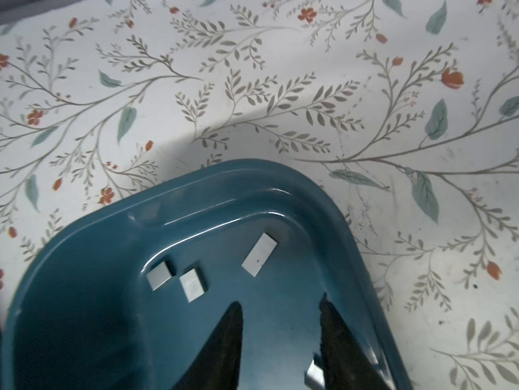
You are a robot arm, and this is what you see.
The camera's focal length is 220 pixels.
Is the pointing axis of your fingers within 48 millimeters of the tray at column 82, row 236?
Answer: no
In gripper-forward terms, how far away is the tray at column 82, row 236 from the tips in millimetres?
Answer: 25 millimeters
